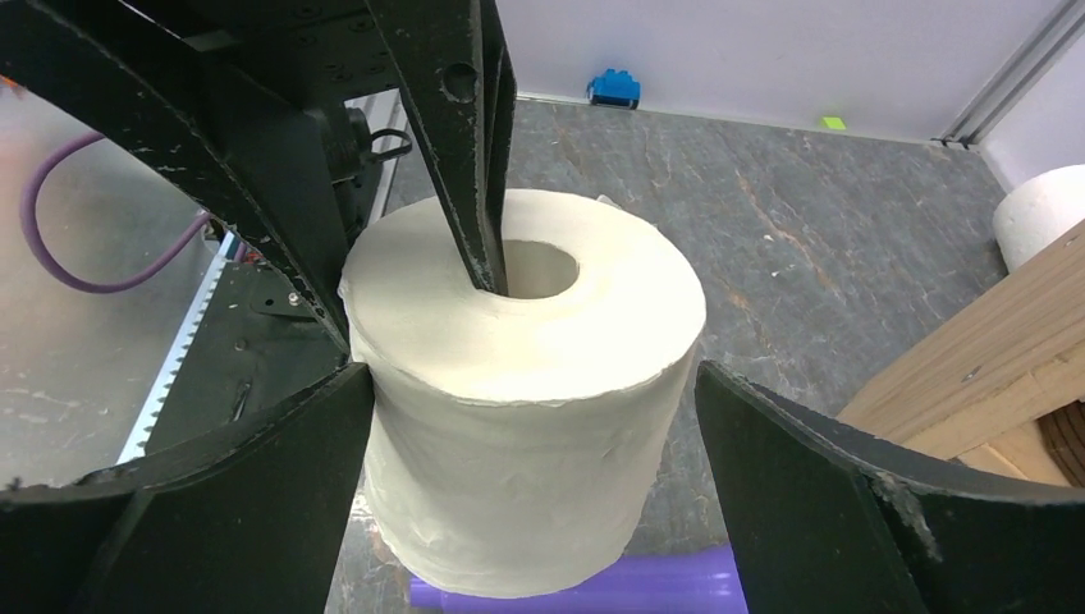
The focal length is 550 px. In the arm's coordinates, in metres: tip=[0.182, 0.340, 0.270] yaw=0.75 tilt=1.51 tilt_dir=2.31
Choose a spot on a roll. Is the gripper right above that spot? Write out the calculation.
Roll: at (529, 380)
Where the gripper would land: (535, 372)
Error right in the picture ≈ -0.003 m
Error up in the picture ≈ -0.009 m
Picture right, in the arm's axes = (cos(yaw), sin(yaw)) = (cos(0.75), sin(0.75)) = (0.732, 0.682)
Picture up, in the arm's axes = (-sin(yaw), cos(yaw)) = (-0.682, 0.732)
Move = error right * picture right + error up * picture up = -0.003 * (0.732, 0.682) + (-0.009) * (-0.682, 0.732) = (0.004, -0.009) m
Goal = tip + move = (0.182, 0.340) + (0.004, -0.009) = (0.186, 0.331) m
Distance to move = sqrt(0.004^2 + (-0.009)^2) = 0.010 m
Lined up (within 0.02 m)? 0.010 < 0.02, so yes
